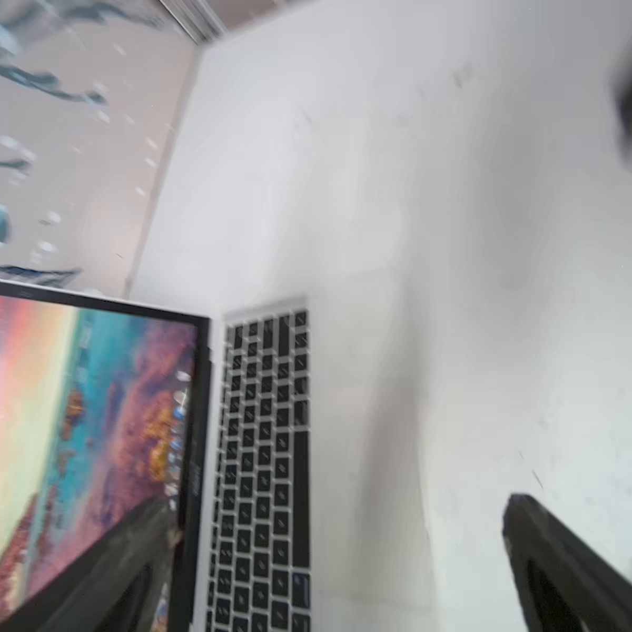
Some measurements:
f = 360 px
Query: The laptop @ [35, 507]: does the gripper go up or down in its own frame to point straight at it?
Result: Down.
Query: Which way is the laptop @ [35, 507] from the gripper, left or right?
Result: Left.
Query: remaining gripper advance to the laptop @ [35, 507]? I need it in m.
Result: Around 0.105 metres.
